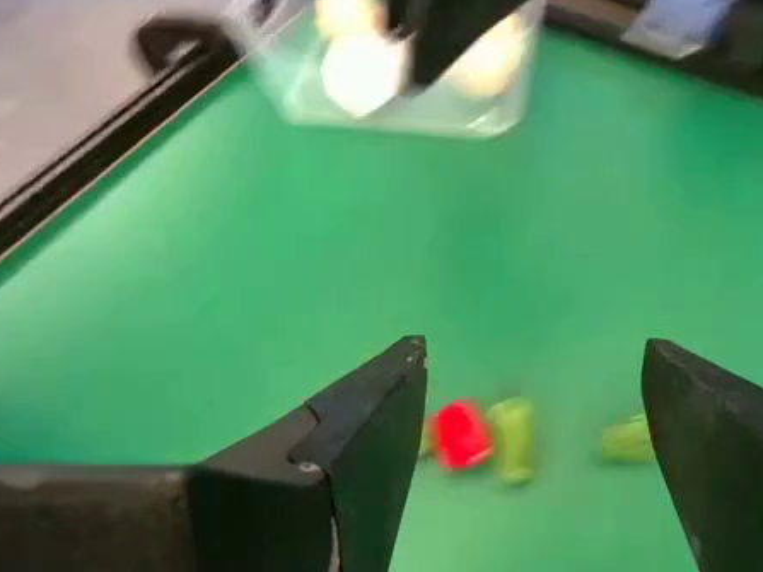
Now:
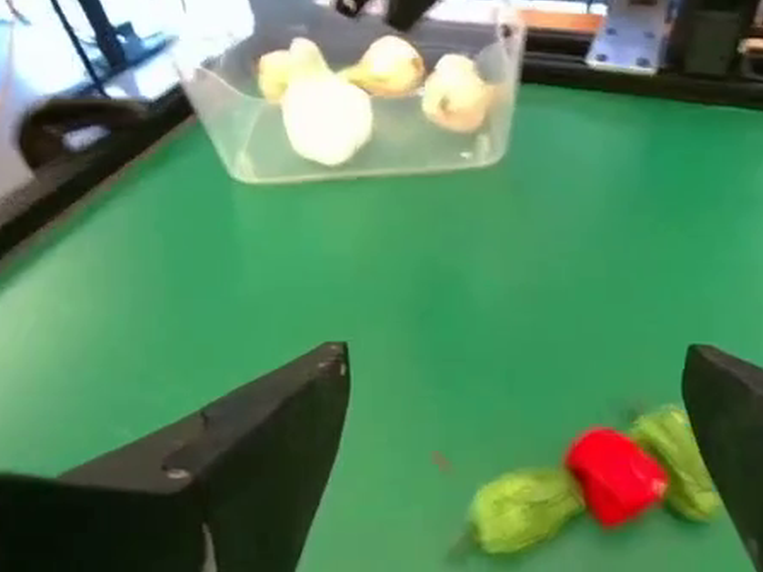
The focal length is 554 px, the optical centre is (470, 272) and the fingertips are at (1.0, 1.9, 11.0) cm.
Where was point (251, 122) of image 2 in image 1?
[302, 62]
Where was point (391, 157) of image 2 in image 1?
[417, 116]
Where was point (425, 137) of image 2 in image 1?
[447, 100]
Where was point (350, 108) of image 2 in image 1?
[382, 68]
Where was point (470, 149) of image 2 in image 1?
[486, 117]
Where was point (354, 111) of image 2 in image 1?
[385, 71]
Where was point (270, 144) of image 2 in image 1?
[316, 87]
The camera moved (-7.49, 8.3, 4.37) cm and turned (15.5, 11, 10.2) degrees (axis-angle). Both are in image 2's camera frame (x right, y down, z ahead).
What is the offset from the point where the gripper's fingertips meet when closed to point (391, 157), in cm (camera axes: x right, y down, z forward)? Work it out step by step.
In image 1: (417, 116)
Lens distortion: small
Without the rotation = (417, 116) rotated by (-15.5, -11, -10.2) degrees = (296, 288)
Disparity in y = 288 - 157 = 131 px
Pixels from centre = 288 - 272 = 16 px
Depth = (focal length * move down - pixels from centre * move ahead) / disparity = (554 * 8.3 - 16 * 4.37) / 131 = (4598.2 - 69.92) / 131 = 4528.28 / 131 = 34.6 cm
Right of the camera = (x - centre x) * depth / focal length = (391 - 470) * 34.6 / 554 = -4.9 cm
Down from the camera = (y - centre y) * depth / focal length = (157 - 272) * 34.6 / 554 = -7.2 cm
Offset = (right, down, depth) - fingertips = (-4.9, -7.2, 34.6) - (1.0, 1.9, 11.0) = (-5.9, -9.1, 23.6) cm
Between the fingers? no
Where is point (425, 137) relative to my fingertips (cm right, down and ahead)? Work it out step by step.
In image 1: (447, 100)
Lens distortion: small
Without the rotation = (447, 100) rotated by (-15.5, -11, -10.2) degrees = (325, 268)
Disparity in y = 268 - 137 = 131 px
Pixels from centre = 268 - 272 = -4 px
Depth = (focal length * move down - pixels from centre * move ahead) / disparity = (554 * 8.3 - (-4) * 4.37) / 131 = (4598.2 - (-17.48)) / 131 = 4615.68 / 131 = 35.2 cm
Right of the camera = (x - centre x) * depth / focal length = (425 - 470) * 35.2 / 554 = -2.9 cm
Down from the camera = (y - centre y) * depth / focal length = (137 - 272) * 35.2 / 554 = -8.6 cm
Offset = (right, down, depth) - fingertips = (-2.9, -8.6, 35.2) - (1.0, 1.9, 11.0) = (-3.9, -10.5, 24.2) cm
Between the fingers? no
